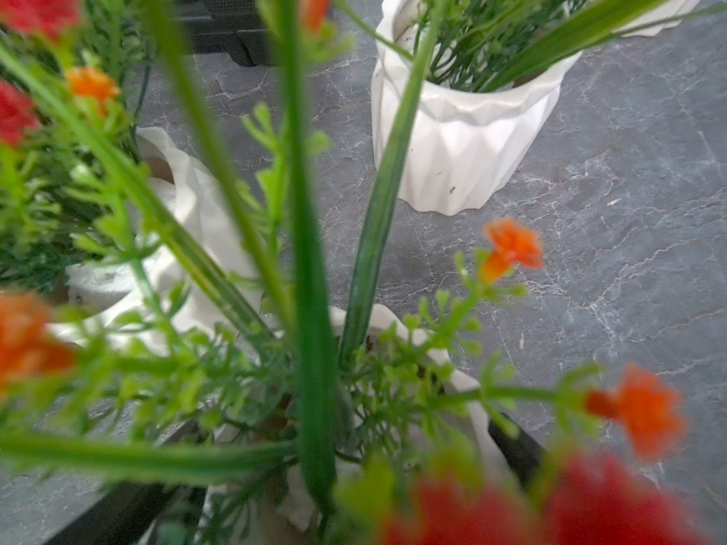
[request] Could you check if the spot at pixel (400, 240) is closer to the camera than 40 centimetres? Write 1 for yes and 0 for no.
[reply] 1
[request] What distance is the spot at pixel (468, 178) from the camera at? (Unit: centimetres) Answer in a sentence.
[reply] The distance from the camera to the spot at pixel (468, 178) is 15.6 centimetres.
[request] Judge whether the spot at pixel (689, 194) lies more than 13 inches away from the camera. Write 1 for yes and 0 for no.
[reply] 0
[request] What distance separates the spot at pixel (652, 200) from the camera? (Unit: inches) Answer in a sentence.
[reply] The spot at pixel (652, 200) sits 7.4 inches from the camera.
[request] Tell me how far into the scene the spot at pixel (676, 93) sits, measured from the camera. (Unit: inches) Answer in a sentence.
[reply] Seen from the camera, the spot at pixel (676, 93) lies at a depth of 8.2 inches.
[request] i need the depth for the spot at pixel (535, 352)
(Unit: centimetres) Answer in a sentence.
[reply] From where the picture was taken, the spot at pixel (535, 352) is about 16.7 centimetres away.
